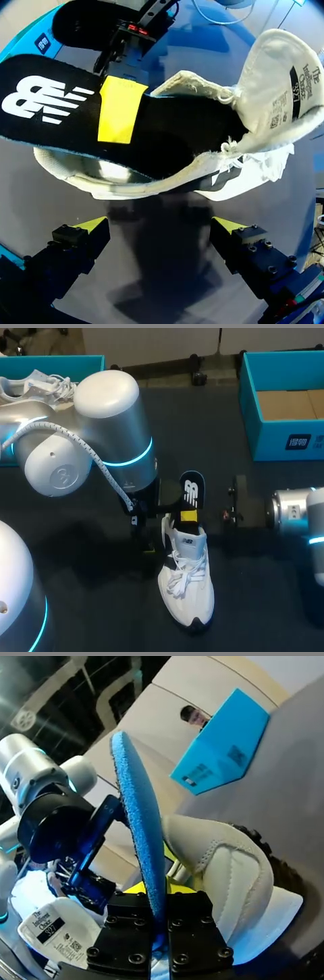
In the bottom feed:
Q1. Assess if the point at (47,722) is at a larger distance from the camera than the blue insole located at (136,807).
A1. yes

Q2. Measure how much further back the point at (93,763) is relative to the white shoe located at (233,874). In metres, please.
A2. Around 1.50 m deeper.

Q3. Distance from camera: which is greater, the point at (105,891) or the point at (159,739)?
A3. the point at (159,739)

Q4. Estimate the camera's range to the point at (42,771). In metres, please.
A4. The camera is 0.15 m from the point at (42,771).

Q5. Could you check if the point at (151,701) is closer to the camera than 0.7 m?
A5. no

